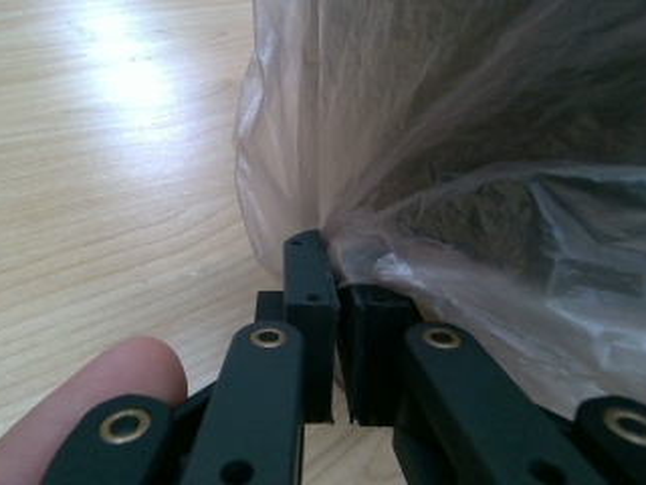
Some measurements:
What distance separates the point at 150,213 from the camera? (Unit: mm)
Around 195 mm
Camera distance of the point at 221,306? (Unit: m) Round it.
Around 0.17 m
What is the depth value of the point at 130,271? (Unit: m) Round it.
Around 0.17 m
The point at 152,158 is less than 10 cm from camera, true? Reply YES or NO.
NO
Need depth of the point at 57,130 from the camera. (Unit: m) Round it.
Around 0.22 m
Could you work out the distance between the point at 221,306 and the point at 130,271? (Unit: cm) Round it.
Around 4 cm
